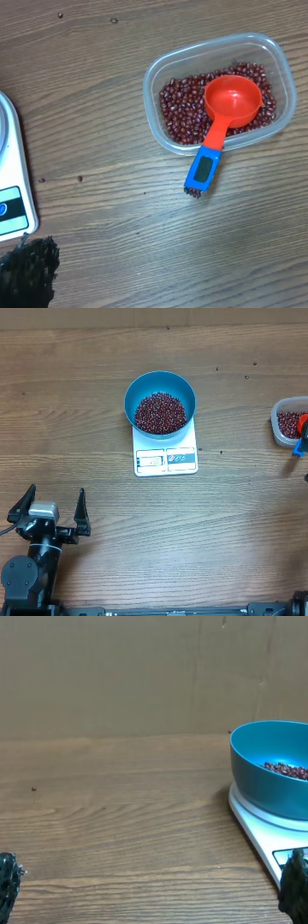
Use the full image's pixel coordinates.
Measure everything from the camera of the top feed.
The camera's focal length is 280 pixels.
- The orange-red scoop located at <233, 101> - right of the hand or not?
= yes
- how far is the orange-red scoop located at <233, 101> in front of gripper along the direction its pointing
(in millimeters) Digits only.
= 261
